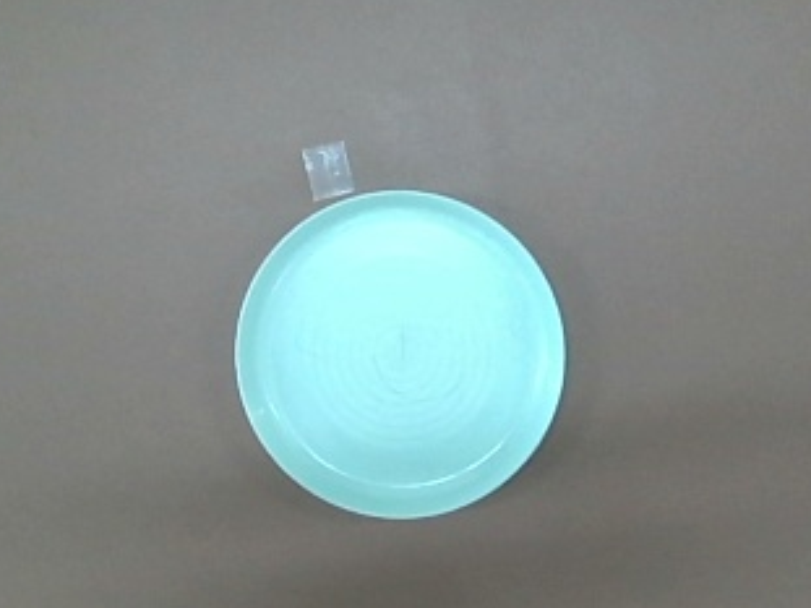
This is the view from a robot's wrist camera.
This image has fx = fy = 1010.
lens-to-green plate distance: 22.8 inches
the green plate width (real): 7.3 inches
